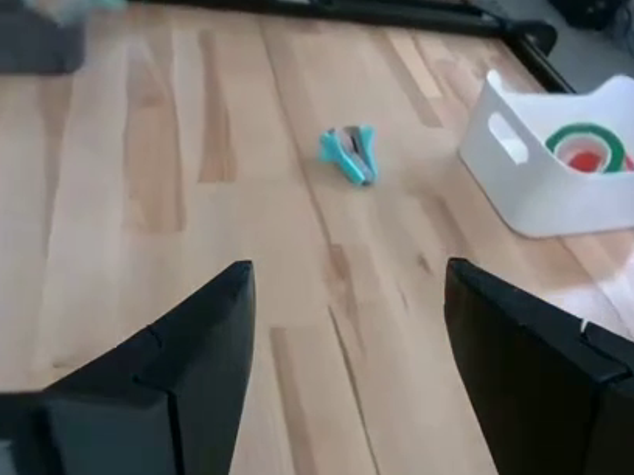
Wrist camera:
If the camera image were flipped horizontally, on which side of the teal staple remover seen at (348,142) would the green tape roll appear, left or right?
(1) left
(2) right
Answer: 1
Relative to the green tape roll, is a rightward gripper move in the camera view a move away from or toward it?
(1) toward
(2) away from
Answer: 1
